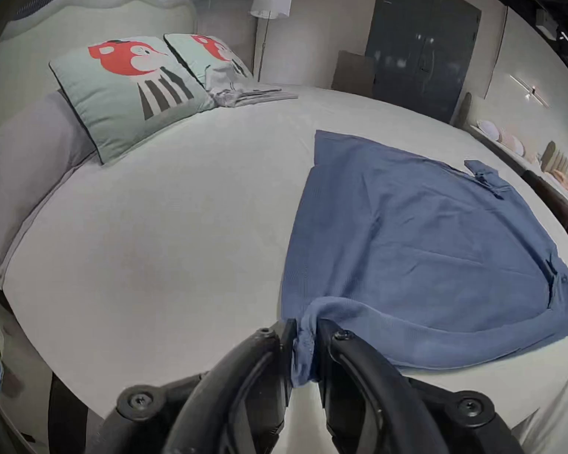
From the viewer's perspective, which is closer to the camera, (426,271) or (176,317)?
(176,317)

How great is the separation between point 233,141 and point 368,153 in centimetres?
26.2

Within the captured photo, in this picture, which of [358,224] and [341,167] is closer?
[358,224]

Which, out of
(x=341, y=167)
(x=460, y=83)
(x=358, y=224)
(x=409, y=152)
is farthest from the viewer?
(x=460, y=83)

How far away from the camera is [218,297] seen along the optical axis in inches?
6.47

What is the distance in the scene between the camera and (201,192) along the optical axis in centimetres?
26.3

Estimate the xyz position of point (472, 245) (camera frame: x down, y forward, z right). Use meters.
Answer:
(0.023, 0.202, 0.248)

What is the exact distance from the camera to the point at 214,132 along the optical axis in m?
0.42

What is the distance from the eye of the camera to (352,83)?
5.227 ft

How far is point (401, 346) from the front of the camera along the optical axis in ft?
0.41

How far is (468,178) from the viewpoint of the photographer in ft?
1.17

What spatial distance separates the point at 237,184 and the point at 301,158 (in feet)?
0.40

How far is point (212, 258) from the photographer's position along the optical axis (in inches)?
7.57

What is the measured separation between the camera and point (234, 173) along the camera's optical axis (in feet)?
0.98

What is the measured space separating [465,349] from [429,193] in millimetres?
234

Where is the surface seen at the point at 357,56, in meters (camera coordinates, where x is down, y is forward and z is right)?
(-1.618, 1.467, 0.624)

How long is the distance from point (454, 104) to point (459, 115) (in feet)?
0.57

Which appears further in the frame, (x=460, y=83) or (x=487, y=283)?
(x=460, y=83)

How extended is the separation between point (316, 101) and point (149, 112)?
0.61 meters

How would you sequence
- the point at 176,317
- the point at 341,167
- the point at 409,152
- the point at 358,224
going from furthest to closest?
1. the point at 409,152
2. the point at 341,167
3. the point at 358,224
4. the point at 176,317

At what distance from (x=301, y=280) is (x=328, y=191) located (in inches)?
5.58

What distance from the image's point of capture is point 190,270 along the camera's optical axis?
0.594 feet

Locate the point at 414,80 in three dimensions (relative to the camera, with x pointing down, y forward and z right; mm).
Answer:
(-1940, 1938, 1617)
